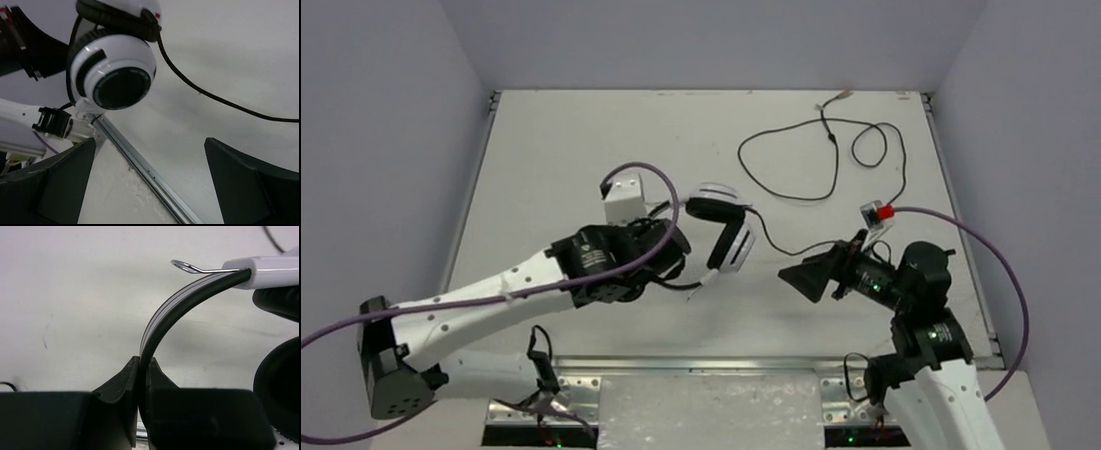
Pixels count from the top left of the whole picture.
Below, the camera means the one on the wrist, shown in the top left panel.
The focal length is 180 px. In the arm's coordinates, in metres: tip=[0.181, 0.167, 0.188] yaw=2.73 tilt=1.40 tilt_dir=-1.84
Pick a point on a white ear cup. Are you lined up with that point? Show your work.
White ear cup: pixel (114, 74)
Where the gripper would land if lowered straight down: (235, 175)
Error right in the picture ≈ -0.032 m
Error up in the picture ≈ 0.076 m
Picture right, in the arm's axes = (cos(yaw), sin(yaw)) = (cos(2.73), sin(2.73)) = (-0.916, 0.400)
Picture up, in the arm's axes = (-sin(yaw), cos(yaw)) = (-0.400, -0.916)
Move = error right * picture right + error up * picture up = -0.032 * (-0.916, 0.400) + 0.076 * (-0.400, -0.916) = (-0.001, -0.082) m
Goal = tip + move = (0.181, 0.167) + (-0.001, -0.082) = (0.180, 0.085) m
Distance to move = sqrt((-0.001)^2 + (-0.082)^2) = 0.082 m
Lined up (within 0.02 m)? 0.082 >= 0.02, so no
